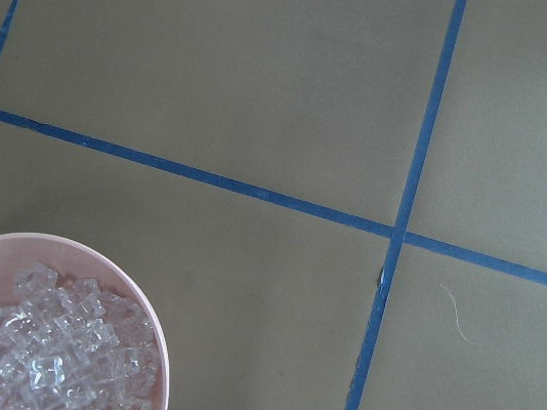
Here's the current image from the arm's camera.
From where the picture was taken, the point at x=342, y=227 is about 41.1 centimeters away.
A string stretched from the point at x=394, y=400 to the point at x=342, y=227 would measure 14.6 centimeters.
From where the picture was taken, the point at x=394, y=400 is about 39.4 centimeters away.
